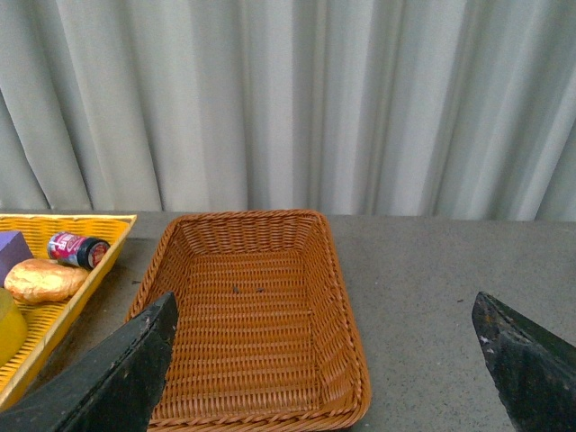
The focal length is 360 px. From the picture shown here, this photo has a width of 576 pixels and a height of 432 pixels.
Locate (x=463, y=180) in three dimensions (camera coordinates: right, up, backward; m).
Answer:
(0.339, 0.077, -0.693)

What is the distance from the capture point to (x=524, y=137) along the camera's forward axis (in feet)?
2.101

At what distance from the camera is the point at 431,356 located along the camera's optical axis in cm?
41.5

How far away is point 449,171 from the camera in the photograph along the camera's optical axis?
2.275ft

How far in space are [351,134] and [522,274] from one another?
1.168 feet

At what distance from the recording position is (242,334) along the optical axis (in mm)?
425

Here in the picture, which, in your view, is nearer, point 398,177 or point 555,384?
point 555,384

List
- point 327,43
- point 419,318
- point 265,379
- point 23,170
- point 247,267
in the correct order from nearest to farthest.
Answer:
point 265,379
point 419,318
point 247,267
point 327,43
point 23,170

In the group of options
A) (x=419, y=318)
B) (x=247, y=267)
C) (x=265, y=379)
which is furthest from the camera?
(x=247, y=267)

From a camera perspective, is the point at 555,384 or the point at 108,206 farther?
the point at 108,206

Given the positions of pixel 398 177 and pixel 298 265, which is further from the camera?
pixel 398 177

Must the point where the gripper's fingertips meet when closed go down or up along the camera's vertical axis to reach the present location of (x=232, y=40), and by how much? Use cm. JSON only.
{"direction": "up", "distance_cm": 30.4}

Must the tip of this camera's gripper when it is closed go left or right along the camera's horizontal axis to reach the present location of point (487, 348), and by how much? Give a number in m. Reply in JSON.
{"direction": "right", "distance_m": 0.044}

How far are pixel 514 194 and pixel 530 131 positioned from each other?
4.84 inches

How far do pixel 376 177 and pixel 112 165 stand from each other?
497mm

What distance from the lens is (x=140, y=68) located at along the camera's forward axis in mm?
590

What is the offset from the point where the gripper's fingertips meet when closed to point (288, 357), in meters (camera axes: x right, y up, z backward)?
(-0.008, -0.130, -0.296)

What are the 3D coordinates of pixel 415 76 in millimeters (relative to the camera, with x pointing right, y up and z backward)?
(212, 241, -596)

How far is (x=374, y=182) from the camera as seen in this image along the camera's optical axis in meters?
0.708

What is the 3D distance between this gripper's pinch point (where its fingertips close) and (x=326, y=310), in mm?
334

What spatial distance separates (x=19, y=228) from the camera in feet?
1.887

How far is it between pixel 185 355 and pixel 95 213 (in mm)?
440

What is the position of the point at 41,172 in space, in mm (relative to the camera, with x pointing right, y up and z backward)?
(-458, 89, -658)

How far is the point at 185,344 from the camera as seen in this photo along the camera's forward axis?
1.351 ft

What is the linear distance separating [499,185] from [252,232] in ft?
1.570

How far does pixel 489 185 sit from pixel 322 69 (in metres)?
0.377

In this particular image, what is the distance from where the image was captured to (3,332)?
1.293 feet
